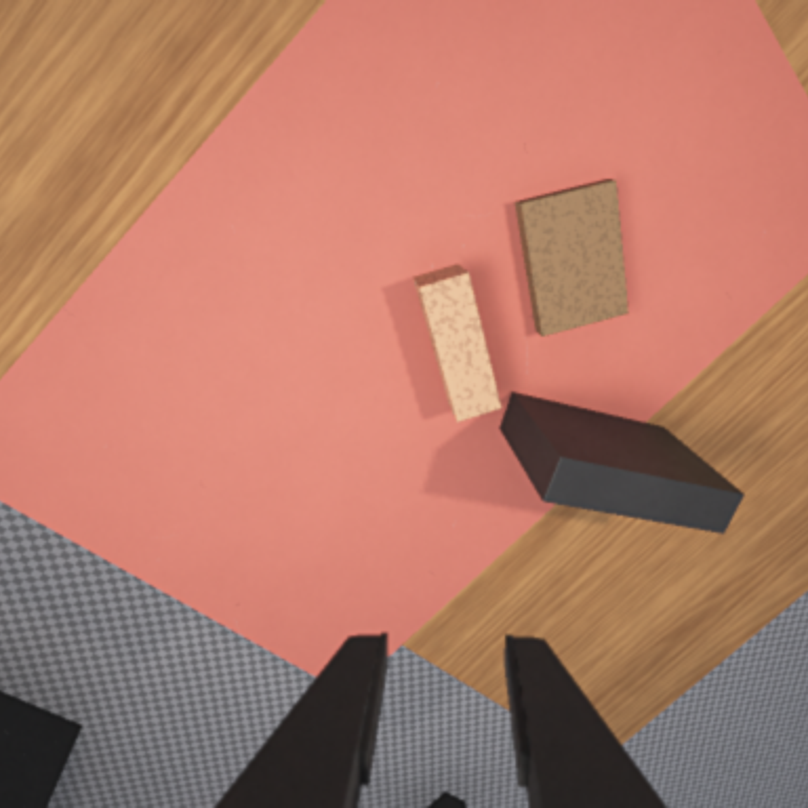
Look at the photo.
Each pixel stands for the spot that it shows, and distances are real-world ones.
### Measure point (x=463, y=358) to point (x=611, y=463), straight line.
117mm.

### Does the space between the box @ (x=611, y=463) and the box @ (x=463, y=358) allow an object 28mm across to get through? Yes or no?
No.

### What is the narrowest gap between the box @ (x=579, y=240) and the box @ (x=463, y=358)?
43mm.

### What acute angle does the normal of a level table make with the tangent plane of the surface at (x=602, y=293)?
90°.

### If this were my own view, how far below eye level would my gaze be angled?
67°.

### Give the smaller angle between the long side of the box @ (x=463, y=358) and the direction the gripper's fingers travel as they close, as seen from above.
74°.

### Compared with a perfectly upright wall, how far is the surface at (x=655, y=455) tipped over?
0°.

